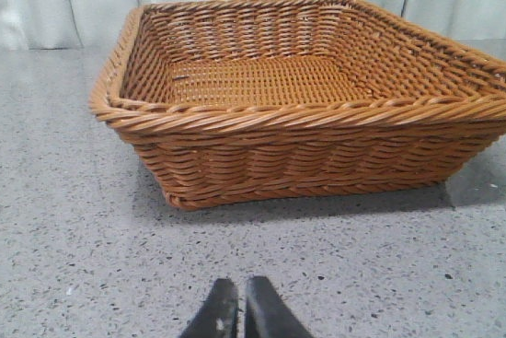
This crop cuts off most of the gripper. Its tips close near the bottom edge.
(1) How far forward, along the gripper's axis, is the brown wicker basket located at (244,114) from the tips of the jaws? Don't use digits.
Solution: eleven centimetres
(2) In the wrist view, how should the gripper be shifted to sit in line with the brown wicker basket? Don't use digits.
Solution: right: zero centimetres, up: four centimetres
